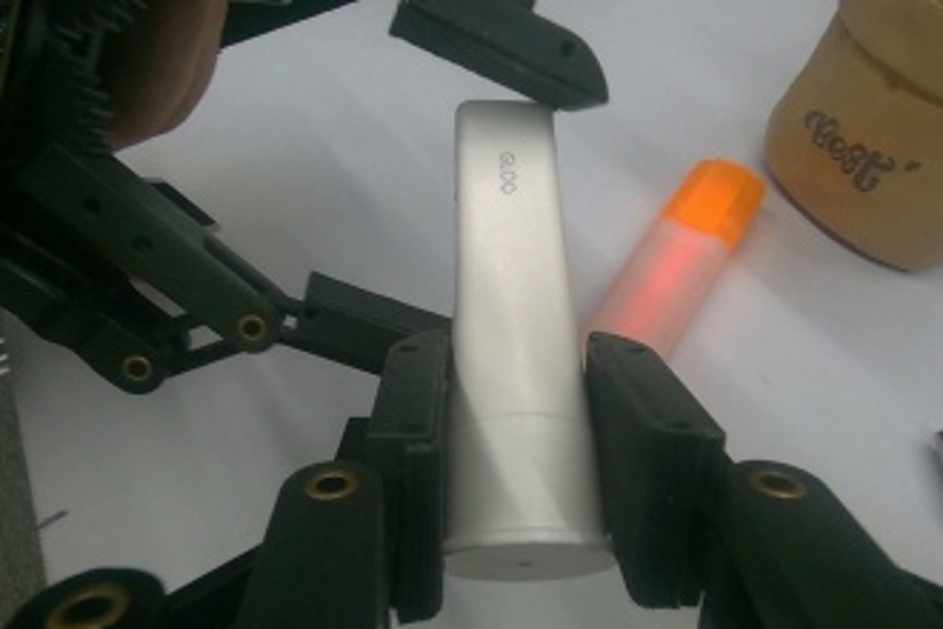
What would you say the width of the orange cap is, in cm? 2.5 centimeters
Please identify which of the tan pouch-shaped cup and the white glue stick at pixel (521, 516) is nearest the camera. The white glue stick
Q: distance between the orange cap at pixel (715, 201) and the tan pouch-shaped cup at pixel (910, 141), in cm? 5.3 centimeters
